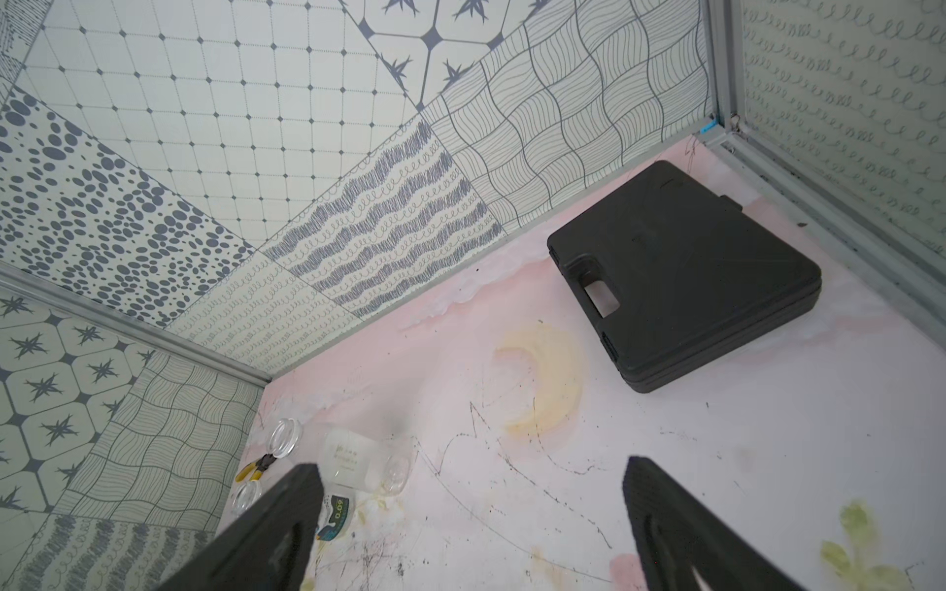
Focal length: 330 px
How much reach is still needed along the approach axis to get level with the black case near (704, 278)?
roughly 24.2 cm
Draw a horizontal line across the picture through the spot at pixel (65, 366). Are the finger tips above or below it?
below
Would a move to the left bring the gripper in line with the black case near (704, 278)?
nope
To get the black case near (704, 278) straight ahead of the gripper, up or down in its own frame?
down
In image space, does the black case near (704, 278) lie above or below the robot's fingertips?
above
